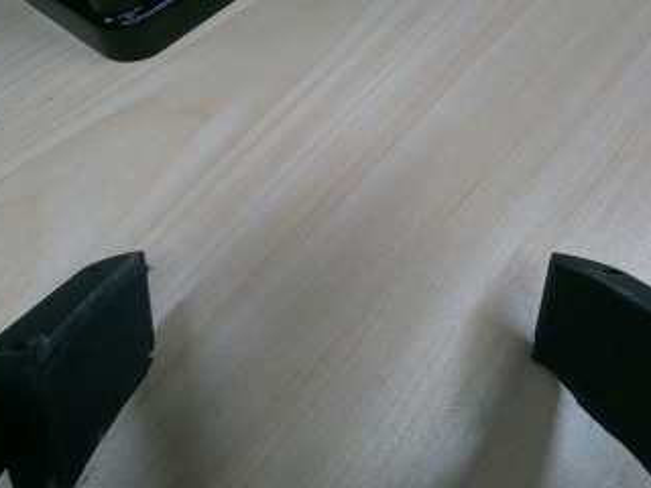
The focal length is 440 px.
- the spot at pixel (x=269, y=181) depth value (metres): 0.123
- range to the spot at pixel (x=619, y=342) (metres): 0.069
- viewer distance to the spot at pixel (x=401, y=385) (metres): 0.100
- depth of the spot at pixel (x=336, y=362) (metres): 0.102
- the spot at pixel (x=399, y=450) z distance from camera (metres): 0.094
